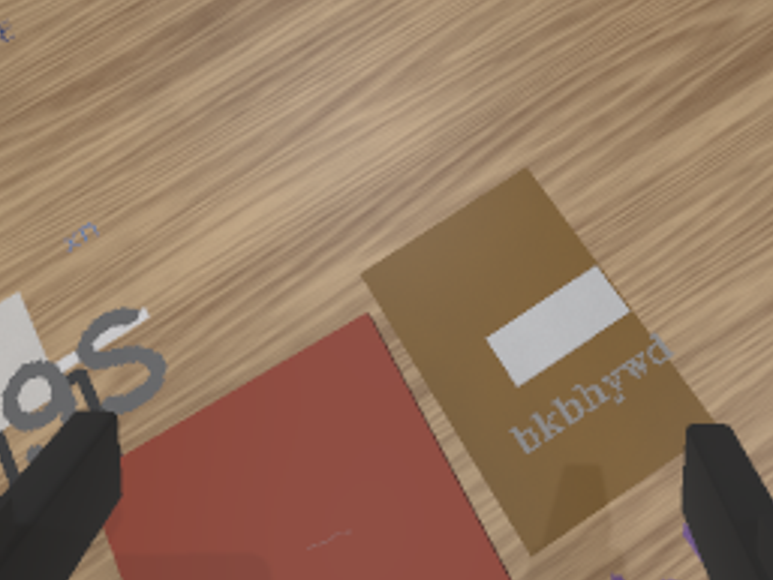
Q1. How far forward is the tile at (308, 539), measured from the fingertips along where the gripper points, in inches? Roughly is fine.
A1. Along the tool axis, the tile at (308, 539) sits beyond the tool tip by 2 inches.

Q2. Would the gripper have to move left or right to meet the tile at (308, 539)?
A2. Horizontally, the tile at (308, 539) is offset from the gripper to the left.

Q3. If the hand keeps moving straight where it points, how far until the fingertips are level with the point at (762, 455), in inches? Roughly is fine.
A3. Measured along the approach axis, the fingertips are short of the point at (762, 455) by 2 inches.

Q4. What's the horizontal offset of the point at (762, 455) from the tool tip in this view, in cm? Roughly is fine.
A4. The lateral offset of the point at (762, 455) from the gripper fingertips is 9 centimetres right.

